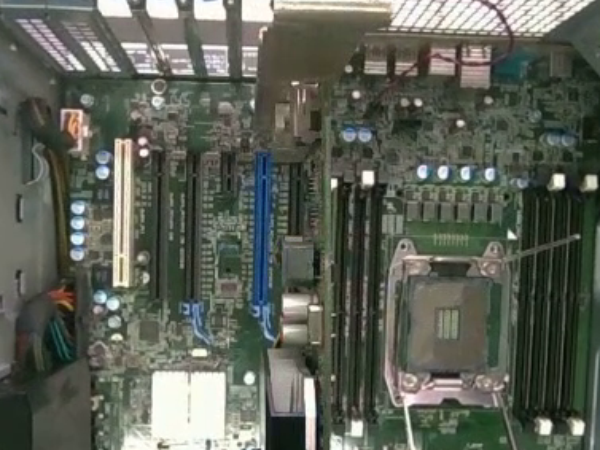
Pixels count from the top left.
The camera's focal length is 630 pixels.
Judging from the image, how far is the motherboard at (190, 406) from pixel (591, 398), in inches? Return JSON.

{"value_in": 10}

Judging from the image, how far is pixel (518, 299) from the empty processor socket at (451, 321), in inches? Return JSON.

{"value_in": 2}

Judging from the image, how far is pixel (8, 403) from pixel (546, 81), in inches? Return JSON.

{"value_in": 14}

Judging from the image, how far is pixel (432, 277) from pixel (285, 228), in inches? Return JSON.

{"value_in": 4}

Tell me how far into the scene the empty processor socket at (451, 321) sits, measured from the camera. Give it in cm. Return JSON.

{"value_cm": 39}

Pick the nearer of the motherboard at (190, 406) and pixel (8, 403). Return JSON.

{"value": "pixel (8, 403)"}

